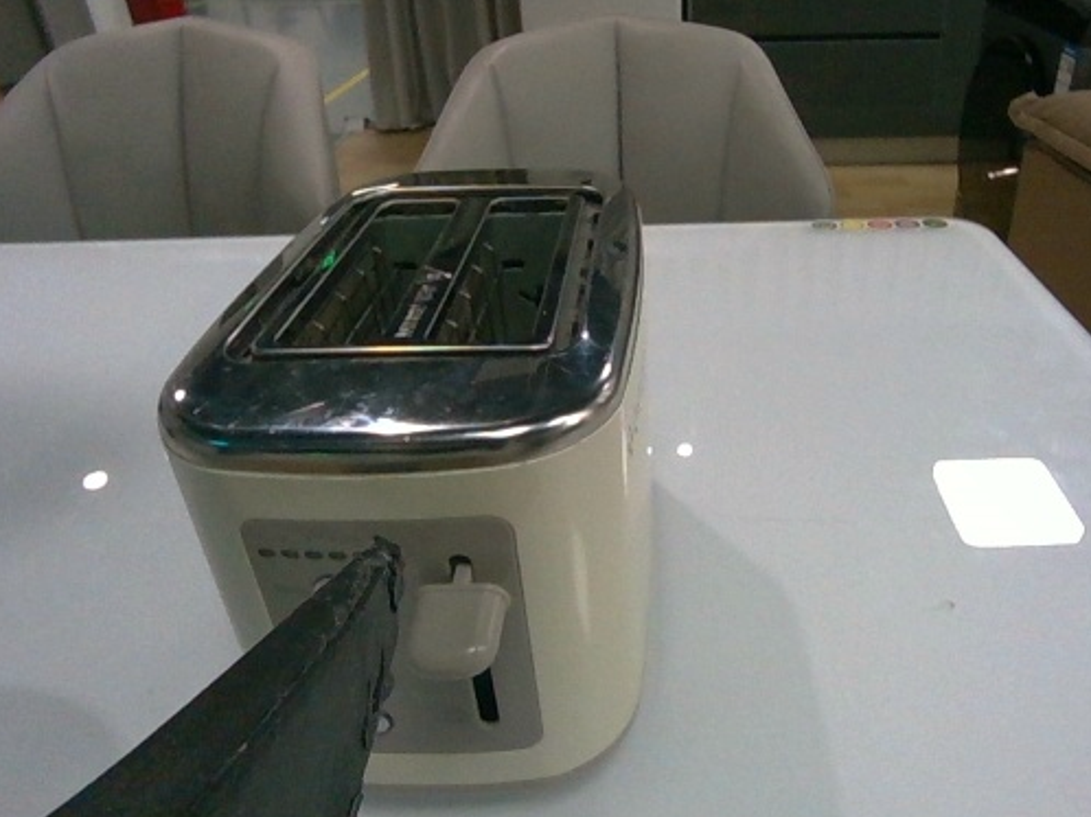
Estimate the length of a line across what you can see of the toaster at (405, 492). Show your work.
Physical size ≈ 27.1 cm
Endpoints: (394, 181), (416, 785)
Size in the image = √((416 - 394)² + (785 - 181)²) = 604 px
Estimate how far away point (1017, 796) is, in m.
0.35
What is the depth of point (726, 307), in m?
0.73
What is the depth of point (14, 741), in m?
0.39
